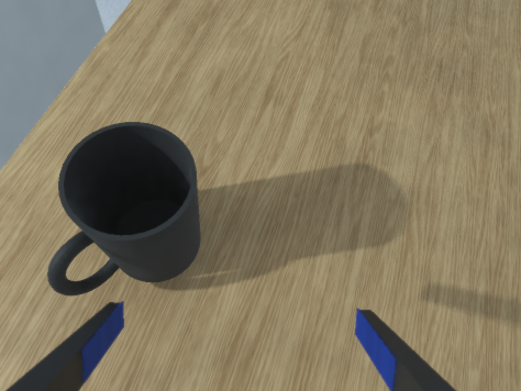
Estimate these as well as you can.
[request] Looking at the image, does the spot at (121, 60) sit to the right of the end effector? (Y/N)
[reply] N
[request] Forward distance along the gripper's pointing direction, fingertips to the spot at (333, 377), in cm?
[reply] Projected onto the approach axis, the distance from the fingertips to the spot at (333, 377) comes to 10.4 cm.
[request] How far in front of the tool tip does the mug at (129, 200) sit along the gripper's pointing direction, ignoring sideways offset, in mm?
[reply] In the pointing direction, the distance still to close between the jaws and the mug at (129, 200) is 148 mm.
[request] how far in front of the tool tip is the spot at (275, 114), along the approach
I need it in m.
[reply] Looking down the gripper's axis, the fingertips are behind the spot at (275, 114) by 0.237 m.
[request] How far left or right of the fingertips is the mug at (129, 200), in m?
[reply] In the left-right direction, the mug at (129, 200) is displaced from the claw by 0.097 m to the left.
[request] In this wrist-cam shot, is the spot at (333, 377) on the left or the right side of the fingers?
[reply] With the gripper as reference, the spot at (333, 377) sits to the right.
